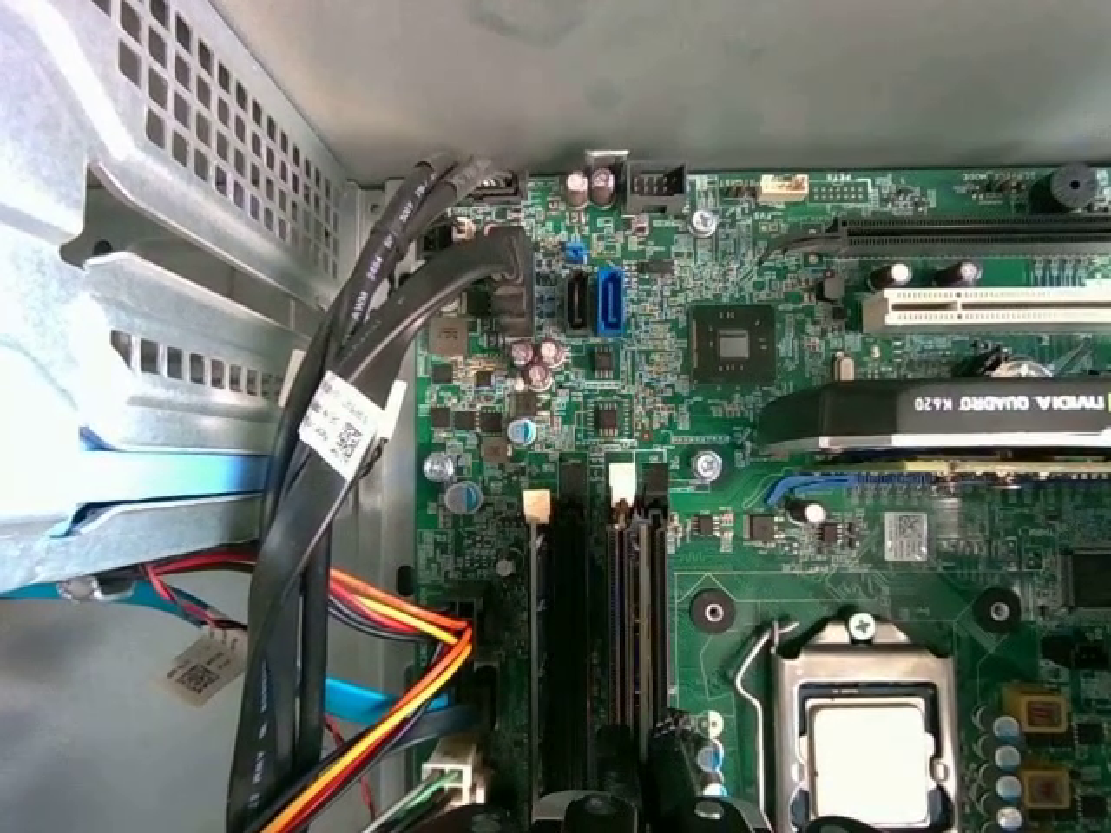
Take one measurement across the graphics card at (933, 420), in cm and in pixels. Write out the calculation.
True span ≈ 1.1 cm
Edge pixels: (933, 379), (934, 447)
Span in pixels = sqrt((934 - 933)^2 + (447 - 379)^2) = 68 px
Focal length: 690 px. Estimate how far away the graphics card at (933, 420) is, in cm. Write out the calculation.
Depth = focal length * true span / span in pixels = 690 * 1.1 / 68 = 11.2 cm
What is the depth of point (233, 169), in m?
0.13
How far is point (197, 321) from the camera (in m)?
0.12
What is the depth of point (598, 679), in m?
0.17
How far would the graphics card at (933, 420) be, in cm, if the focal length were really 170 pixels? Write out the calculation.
Depth = focal length * true span / span in pixels = 170 * 1.1 / 68 = 2.8 cm
